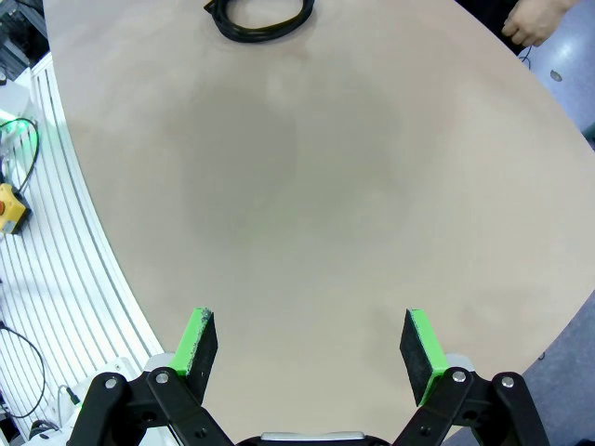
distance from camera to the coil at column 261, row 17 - 41.1 centimeters.
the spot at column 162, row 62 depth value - 41.0 centimeters.
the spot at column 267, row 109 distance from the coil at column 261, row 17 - 16.5 centimeters.
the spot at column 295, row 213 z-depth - 35.0 centimeters.
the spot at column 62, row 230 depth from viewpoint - 53.4 centimeters.
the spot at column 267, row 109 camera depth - 37.8 centimeters.
